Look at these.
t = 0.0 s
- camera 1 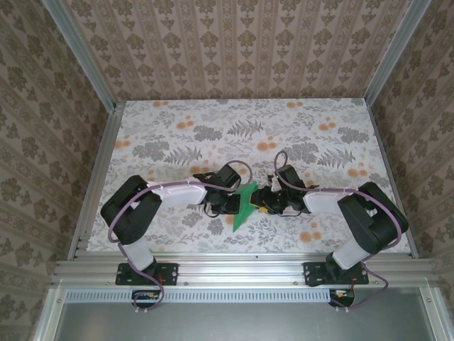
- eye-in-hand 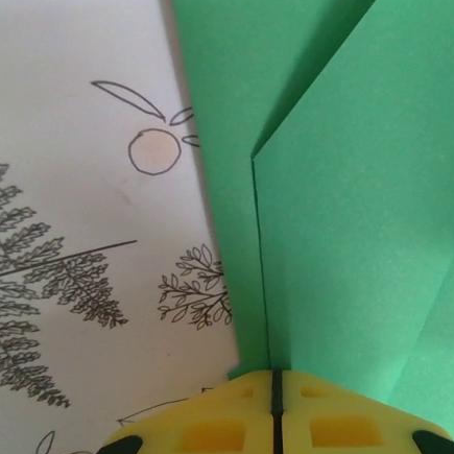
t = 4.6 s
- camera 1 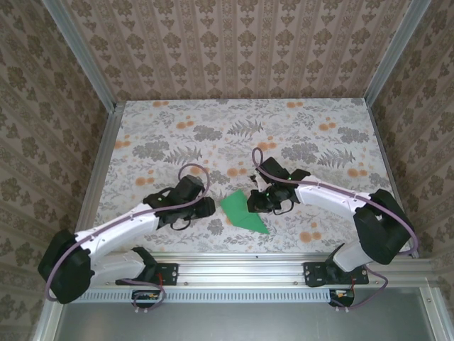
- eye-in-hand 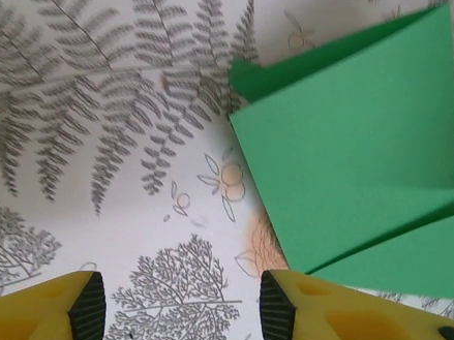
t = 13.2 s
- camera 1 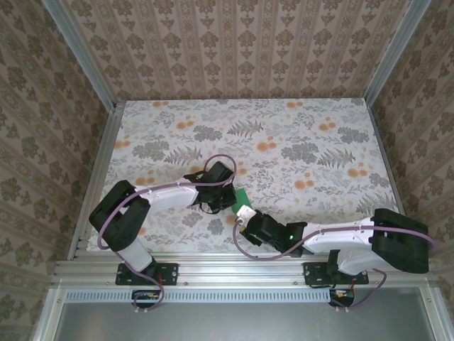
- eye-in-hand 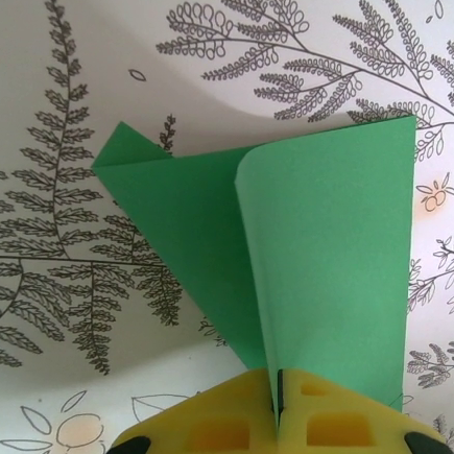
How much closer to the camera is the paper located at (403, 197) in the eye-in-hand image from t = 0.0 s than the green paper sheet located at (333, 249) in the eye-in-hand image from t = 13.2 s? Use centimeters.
2.9
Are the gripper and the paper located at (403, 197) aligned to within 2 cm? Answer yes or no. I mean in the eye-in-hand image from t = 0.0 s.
No.
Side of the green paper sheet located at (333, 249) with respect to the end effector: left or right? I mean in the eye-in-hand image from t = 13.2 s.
right
